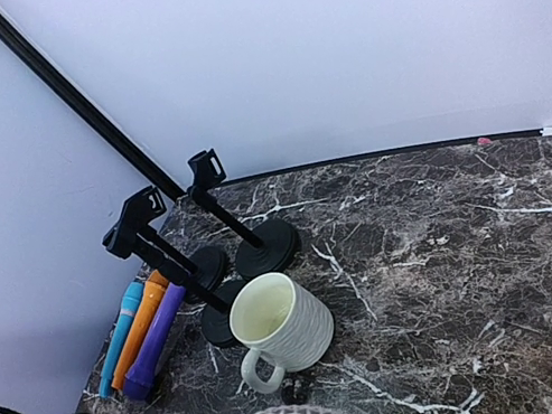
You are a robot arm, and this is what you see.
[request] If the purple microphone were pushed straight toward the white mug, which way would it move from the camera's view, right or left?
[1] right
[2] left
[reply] 1
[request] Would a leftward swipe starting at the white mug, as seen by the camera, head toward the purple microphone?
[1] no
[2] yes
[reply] 2
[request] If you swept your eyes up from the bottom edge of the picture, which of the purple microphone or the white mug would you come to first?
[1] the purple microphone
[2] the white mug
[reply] 1
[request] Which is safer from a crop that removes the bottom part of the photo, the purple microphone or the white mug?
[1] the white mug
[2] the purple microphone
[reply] 1
